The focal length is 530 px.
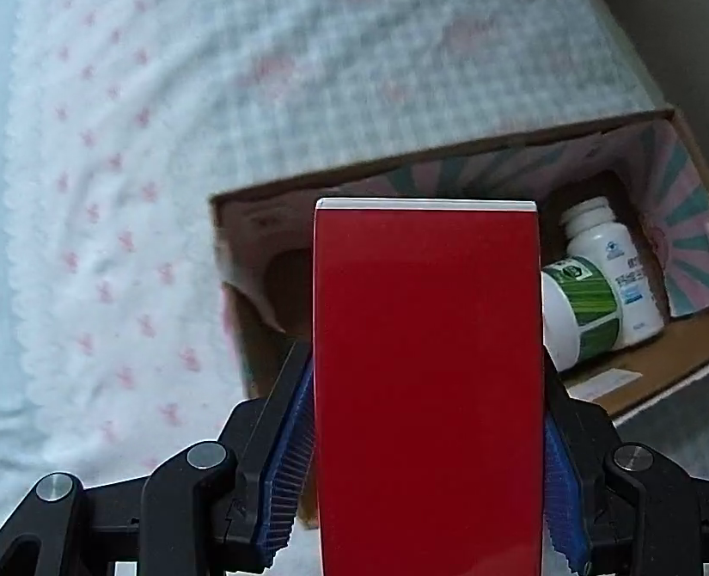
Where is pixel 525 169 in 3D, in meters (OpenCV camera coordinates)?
(0.109, -0.075, 0.321)

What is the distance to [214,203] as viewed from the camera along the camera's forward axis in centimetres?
26.4

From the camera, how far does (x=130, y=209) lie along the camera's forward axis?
1.168ft

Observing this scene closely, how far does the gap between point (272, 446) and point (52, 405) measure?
313mm

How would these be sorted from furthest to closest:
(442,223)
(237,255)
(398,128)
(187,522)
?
(398,128)
(237,255)
(442,223)
(187,522)

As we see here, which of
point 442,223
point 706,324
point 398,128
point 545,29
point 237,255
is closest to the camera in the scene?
point 442,223

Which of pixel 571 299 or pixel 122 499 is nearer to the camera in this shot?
pixel 122 499

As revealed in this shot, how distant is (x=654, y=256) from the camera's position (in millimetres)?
371

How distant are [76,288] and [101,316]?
29 millimetres

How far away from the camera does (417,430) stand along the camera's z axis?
0.087m

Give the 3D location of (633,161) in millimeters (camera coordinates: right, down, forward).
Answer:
(214, -95, 360)

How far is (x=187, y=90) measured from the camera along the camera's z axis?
377mm

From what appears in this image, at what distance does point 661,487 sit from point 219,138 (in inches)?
14.38

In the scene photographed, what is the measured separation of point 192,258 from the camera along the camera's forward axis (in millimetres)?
354

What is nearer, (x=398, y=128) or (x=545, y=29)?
(x=398, y=128)

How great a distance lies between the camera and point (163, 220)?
1.170 feet

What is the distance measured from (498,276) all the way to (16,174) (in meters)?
0.401

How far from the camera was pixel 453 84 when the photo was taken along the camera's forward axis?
1.317 ft

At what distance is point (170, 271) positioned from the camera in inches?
13.79

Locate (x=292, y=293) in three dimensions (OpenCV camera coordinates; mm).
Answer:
(-41, 4, 347)

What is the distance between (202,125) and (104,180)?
0.281 ft

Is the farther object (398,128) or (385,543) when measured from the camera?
(398,128)

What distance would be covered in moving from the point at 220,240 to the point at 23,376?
0.203 m
